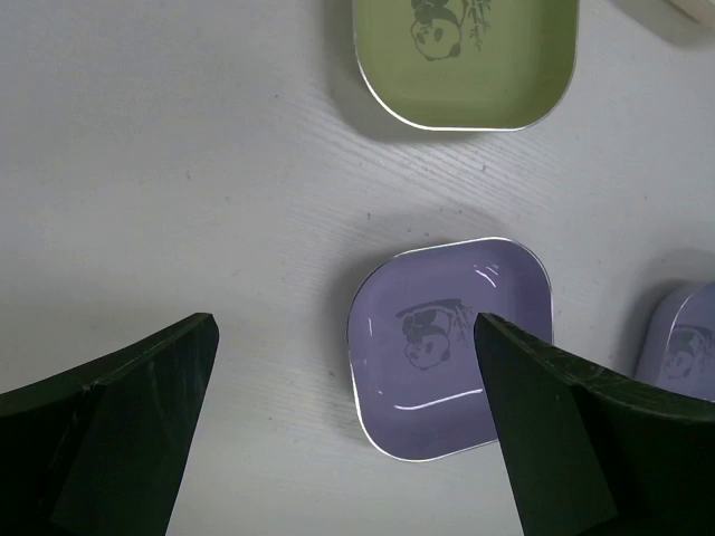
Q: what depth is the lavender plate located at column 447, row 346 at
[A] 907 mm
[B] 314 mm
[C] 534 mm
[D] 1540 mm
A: B
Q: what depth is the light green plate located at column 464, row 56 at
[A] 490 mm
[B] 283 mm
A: B
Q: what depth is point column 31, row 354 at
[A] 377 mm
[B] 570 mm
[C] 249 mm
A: C
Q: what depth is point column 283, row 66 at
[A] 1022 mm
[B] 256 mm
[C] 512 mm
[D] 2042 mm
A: B
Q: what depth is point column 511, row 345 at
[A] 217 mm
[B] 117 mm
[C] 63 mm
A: B
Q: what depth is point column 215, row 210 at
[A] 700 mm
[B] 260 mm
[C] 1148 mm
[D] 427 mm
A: B
